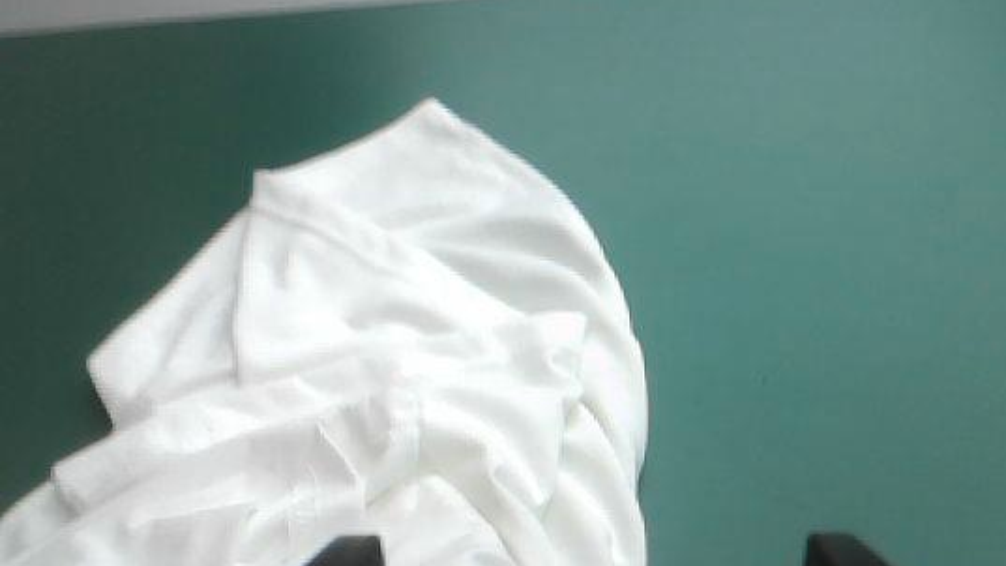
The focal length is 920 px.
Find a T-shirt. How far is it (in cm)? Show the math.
Position in the image: (414, 383)
Endpoints: (53, 473), (638, 478)
Size in pixels = sqrt((638 - 53)^2 + (478 - 473)^2) = 585 px
Physical size: about 21.9 cm
Distance = focal length * physical size / size in pixels = 920 * 21.9 / 585 = 34.4 cm
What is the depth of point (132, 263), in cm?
44.5
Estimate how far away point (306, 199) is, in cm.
46.1
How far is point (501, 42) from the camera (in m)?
0.58
